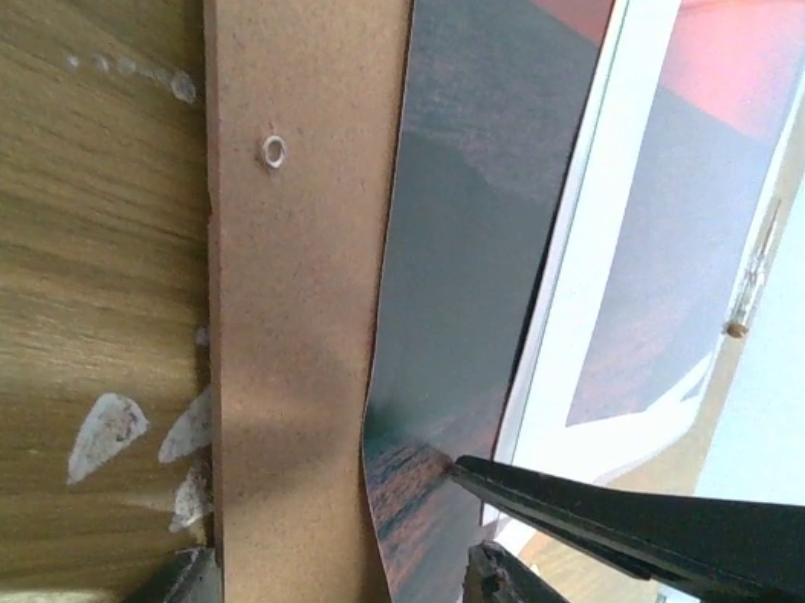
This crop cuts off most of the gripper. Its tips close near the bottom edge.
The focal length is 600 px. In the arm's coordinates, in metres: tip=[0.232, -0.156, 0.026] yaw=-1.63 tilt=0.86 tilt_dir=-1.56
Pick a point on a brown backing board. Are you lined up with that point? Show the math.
Brown backing board: pixel (307, 72)
Spot straight below the gripper: (271, 540)
Gap right in the picture ~ 0.010 m
Gap up in the picture ~ 0.075 m
Picture right, in the arm's axes = (cos(yaw), sin(yaw)) = (cos(-1.63), sin(-1.63)) = (-0.059, -0.998)
Picture up, in the arm's axes = (-sin(yaw), cos(yaw)) = (0.998, -0.059)
Move = gap right * picture right + gap up * picture up = 0.010 * (-0.059, -0.998) + 0.075 * (0.998, -0.059) = (0.074, -0.014) m
Target = tip + move = (0.232, -0.156) + (0.074, -0.014) = (0.306, -0.170) m
Length of the move = sqrt(0.074**2 + (-0.014)**2) = 0.075 m
Lined up (within 0.02 m)? 0.075 >= 0.02, so no
